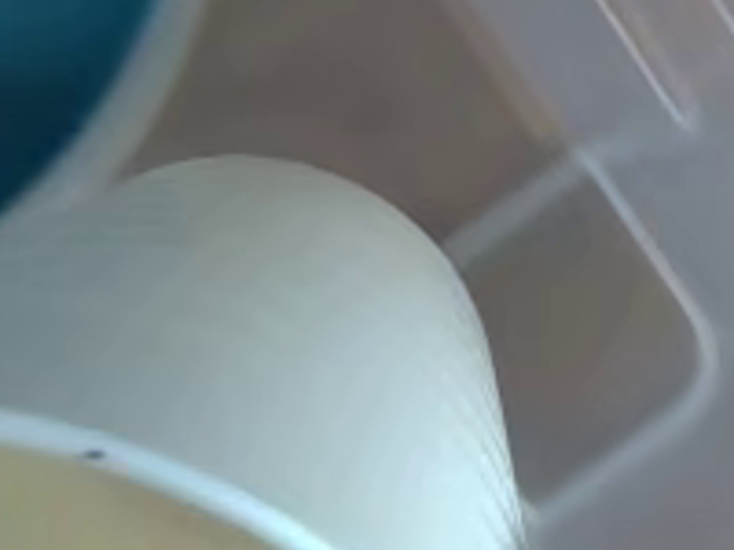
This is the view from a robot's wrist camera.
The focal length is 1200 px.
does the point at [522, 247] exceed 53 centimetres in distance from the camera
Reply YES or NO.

NO

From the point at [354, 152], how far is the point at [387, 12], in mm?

About 37 millimetres

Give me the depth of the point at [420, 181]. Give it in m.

About 0.314 metres

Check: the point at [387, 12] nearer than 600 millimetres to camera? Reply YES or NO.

YES

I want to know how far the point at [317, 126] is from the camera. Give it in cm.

About 31.2 centimetres

